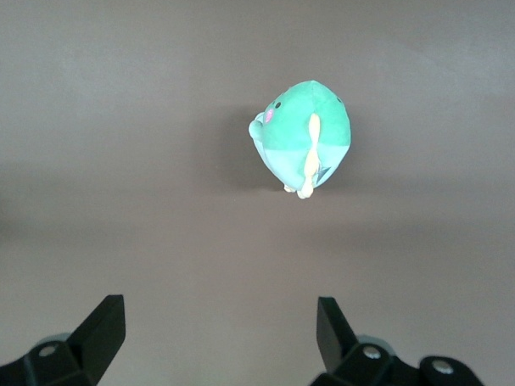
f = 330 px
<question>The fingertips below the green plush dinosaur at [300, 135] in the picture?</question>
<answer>Yes.</answer>
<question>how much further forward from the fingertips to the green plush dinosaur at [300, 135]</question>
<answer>7.8 inches.</answer>
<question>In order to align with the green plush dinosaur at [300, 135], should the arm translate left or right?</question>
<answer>Right.</answer>
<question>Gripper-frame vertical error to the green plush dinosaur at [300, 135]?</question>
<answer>Up by 3.6 inches.</answer>
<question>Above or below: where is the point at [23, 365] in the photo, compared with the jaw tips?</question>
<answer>Below.</answer>
